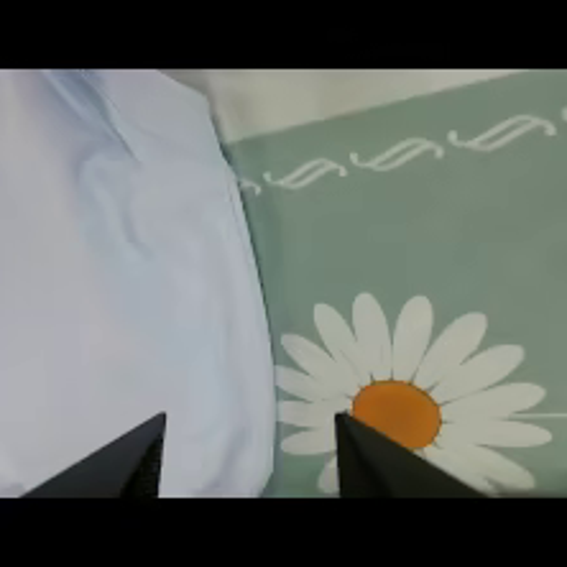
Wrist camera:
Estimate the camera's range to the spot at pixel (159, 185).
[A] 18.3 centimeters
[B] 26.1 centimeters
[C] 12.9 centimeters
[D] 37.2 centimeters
[B] 26.1 centimeters

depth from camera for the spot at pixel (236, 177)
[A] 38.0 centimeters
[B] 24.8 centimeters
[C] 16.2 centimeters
[B] 24.8 centimeters

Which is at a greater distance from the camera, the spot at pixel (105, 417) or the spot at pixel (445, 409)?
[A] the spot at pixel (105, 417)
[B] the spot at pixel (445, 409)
[A] the spot at pixel (105, 417)

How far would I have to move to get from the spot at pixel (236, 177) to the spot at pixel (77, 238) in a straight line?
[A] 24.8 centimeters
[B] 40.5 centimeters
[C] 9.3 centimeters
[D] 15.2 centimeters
[C] 9.3 centimeters

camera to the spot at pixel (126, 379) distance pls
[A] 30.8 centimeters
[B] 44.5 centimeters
[A] 30.8 centimeters

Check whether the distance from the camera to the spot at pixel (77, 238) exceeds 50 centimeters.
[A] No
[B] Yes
[A] No

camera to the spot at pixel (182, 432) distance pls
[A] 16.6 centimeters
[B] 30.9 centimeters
[B] 30.9 centimeters

